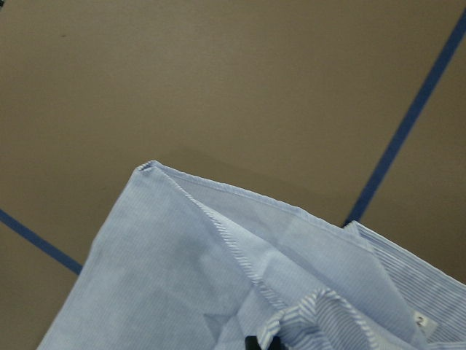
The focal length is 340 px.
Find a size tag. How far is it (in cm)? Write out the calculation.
Pixel: (427, 326)
Edge pixels: (414, 318), (433, 331)
Apparent size = √((433 − 414)² + (331 − 318)²) = 23 px
True size ≈ 1.7 cm
Depth = focal length × true size / apparent size = 340 × 1.7 / 23 = 25.1 cm
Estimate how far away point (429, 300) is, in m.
0.251
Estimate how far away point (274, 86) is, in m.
0.299
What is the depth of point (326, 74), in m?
0.292
